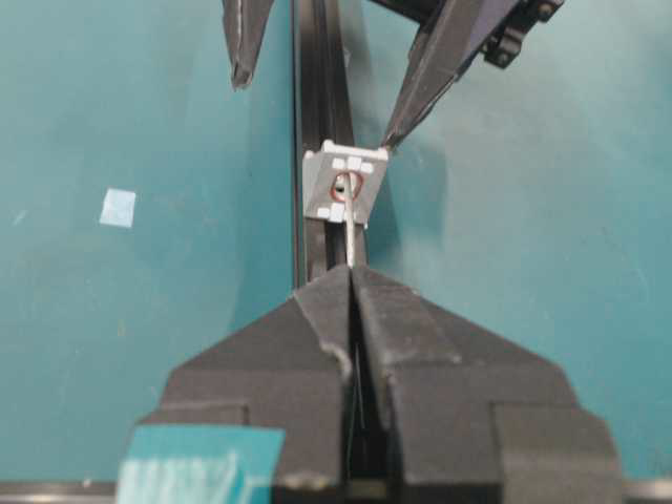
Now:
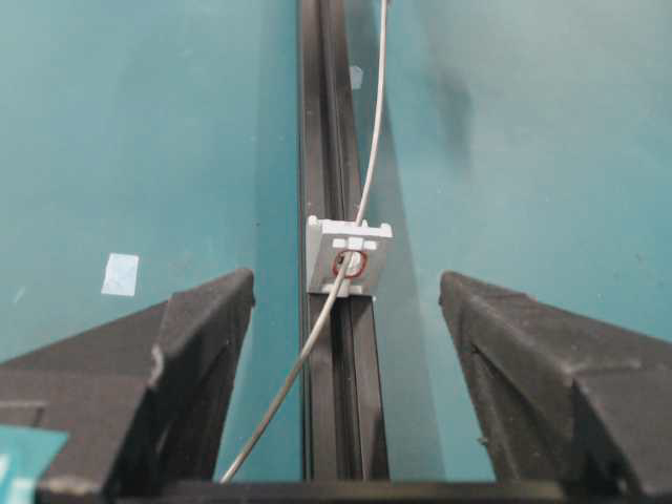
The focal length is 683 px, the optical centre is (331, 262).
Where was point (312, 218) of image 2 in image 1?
[309, 153]
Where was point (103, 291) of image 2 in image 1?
[101, 221]
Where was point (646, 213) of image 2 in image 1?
[610, 188]
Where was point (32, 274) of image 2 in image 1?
[32, 201]
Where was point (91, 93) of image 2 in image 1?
[90, 47]
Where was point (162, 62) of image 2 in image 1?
[158, 25]
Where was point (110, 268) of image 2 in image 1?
[108, 201]
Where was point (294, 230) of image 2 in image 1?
[285, 180]
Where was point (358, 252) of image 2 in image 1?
[356, 174]
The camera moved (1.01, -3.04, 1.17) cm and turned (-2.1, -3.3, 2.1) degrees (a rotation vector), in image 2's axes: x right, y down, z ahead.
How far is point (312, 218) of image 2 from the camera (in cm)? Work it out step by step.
Same point in image 1: (309, 153)
Lens distortion: small
Corrected for the turn = (309, 153) rotated by (2.1, 3.3, -2.1) degrees = (344, 127)
Parallax in y = 127 - 218 = -91 px
Pixels from centre = 127 - 262 = -135 px
Depth = (focal length * move down - pixels from centre * move ahead) / parallax = (683 * (-3.04) - (-135) * 1.17) / (-91) = (-2076.32 - (-157.95)) / (-91) = -1918.37 / (-91) = 21.1 cm
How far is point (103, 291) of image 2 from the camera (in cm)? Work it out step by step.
Same point in image 1: (101, 221)
Lens distortion: small
Corrected for the turn = (101, 221) rotated by (2.1, 3.3, -2.1) degrees = (142, 204)
Parallax in y = 204 - 291 = -87 px
Pixels from centre = 204 - 262 = -58 px
Depth = (focal length * move down - pixels from centre * move ahead) / parallax = (683 * (-3.04) - (-58) * 1.17) / (-87) = (-2076.32 - (-67.86)) / (-87) = -2008.46 / (-87) = 23.1 cm
